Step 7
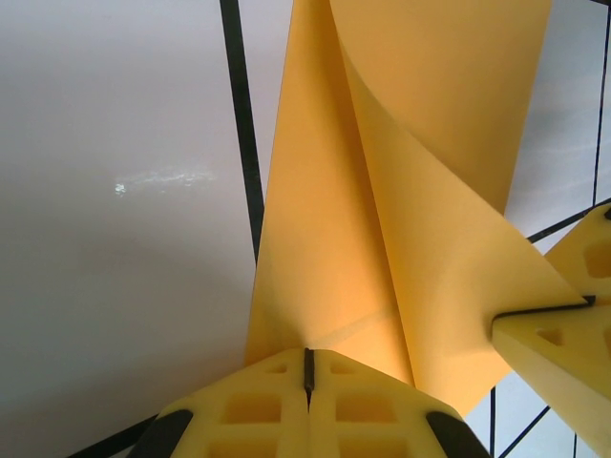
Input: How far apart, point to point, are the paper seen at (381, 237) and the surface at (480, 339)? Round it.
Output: 4 centimeters.
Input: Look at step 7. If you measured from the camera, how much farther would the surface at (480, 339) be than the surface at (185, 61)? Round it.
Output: 3 centimeters.
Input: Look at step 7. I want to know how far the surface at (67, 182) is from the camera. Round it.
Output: 6 centimeters.
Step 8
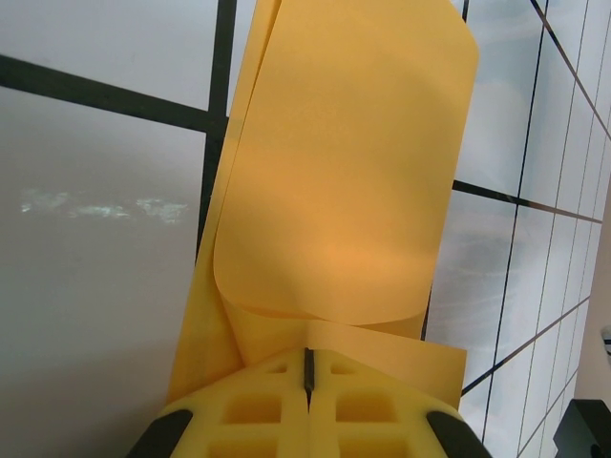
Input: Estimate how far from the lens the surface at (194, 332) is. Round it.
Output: 7 centimeters.
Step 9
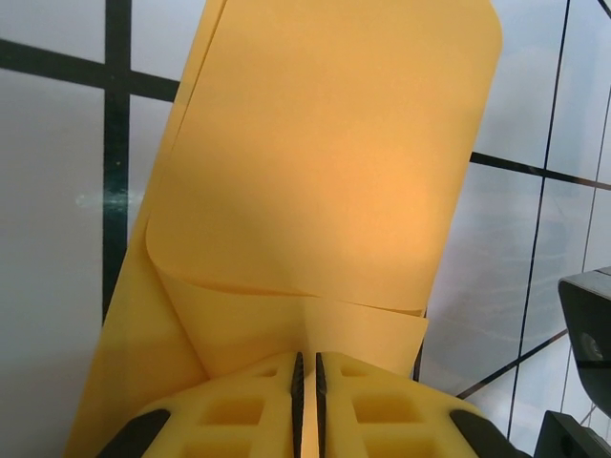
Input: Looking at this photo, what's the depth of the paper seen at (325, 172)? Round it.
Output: 9 centimeters.
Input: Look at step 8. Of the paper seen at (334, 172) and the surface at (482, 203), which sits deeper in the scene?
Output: The surface at (482, 203).
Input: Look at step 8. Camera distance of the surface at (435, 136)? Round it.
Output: 13 centimeters.
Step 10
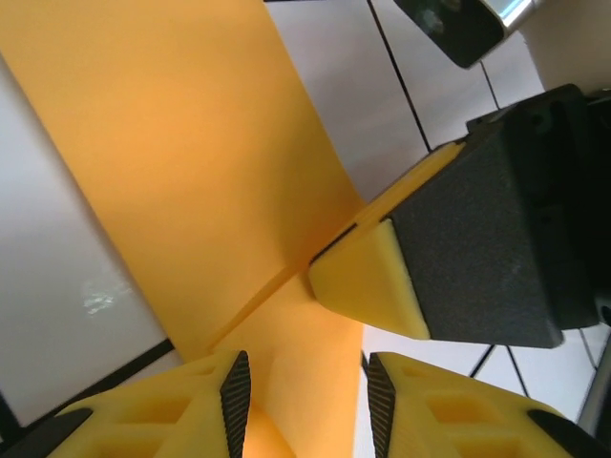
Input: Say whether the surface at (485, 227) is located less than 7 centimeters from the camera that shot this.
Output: No.
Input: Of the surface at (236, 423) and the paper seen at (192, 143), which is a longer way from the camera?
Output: The paper seen at (192, 143).
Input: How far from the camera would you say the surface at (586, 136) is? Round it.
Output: 9 centimeters.
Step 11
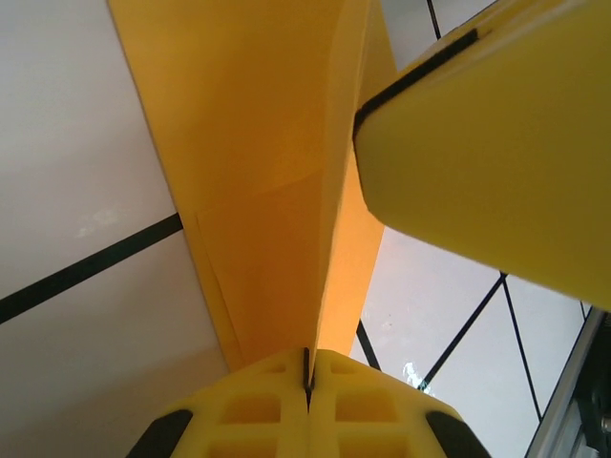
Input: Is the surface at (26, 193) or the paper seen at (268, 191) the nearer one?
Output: The surface at (26, 193).
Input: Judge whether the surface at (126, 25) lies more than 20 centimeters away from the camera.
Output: No.
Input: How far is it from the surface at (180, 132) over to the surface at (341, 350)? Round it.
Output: 8 centimeters.
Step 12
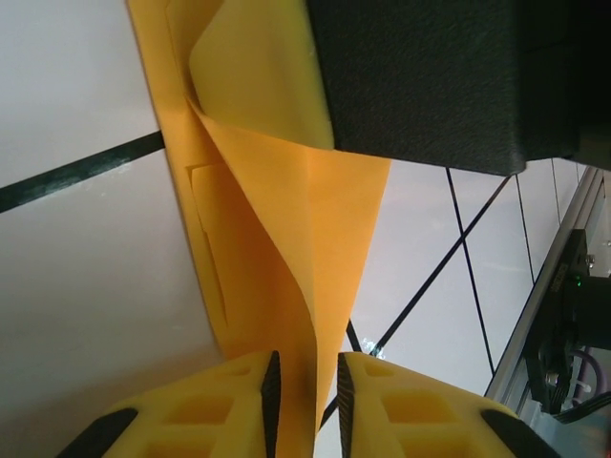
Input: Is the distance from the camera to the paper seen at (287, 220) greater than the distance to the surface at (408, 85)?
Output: Yes.
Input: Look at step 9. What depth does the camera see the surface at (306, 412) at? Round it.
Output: 10 centimeters.
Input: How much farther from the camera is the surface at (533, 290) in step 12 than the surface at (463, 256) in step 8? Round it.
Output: 13 centimeters.
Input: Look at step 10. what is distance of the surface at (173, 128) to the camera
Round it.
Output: 12 centimeters.
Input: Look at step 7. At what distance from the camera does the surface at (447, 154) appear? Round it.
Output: 12 centimeters.
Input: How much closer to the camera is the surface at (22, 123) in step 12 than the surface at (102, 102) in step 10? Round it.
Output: 4 centimeters.
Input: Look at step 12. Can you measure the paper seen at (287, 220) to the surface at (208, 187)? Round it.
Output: 2 centimeters.
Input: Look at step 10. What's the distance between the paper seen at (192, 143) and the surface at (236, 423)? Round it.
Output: 8 centimeters.
